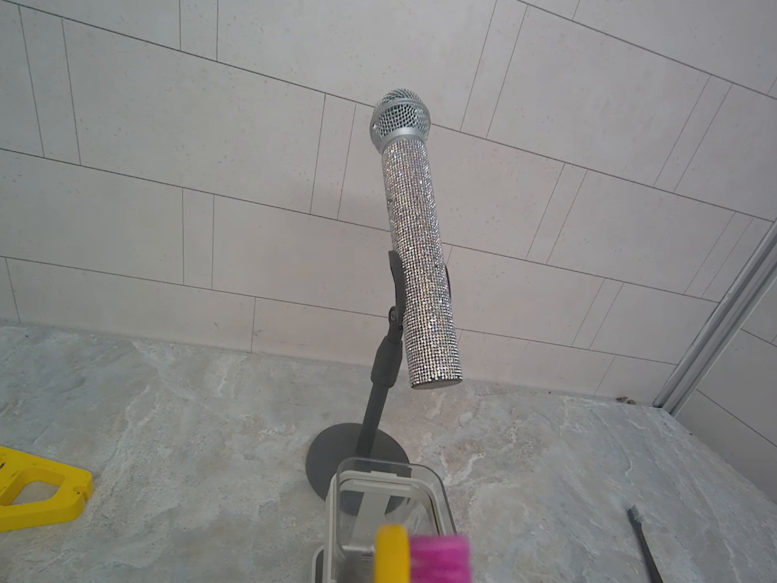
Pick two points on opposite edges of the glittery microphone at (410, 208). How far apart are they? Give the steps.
Actual span ≈ 21.9 cm
Opposite edges: (395, 90), (433, 387)
Span in pixels = √((433 − 395)² + (387 − 90)²) = 299 px
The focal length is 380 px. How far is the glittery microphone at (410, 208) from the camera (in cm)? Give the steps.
Depth = focal length × actual span / span in pixels = 380 × 21.9 / 299 = 27.8 cm
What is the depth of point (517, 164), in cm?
50.0
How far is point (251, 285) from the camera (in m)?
0.525
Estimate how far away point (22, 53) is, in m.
0.383
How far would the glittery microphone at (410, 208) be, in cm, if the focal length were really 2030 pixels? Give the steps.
Depth = focal length × actual span / span in pixels = 2030 × 21.9 / 299 = 148.7 cm
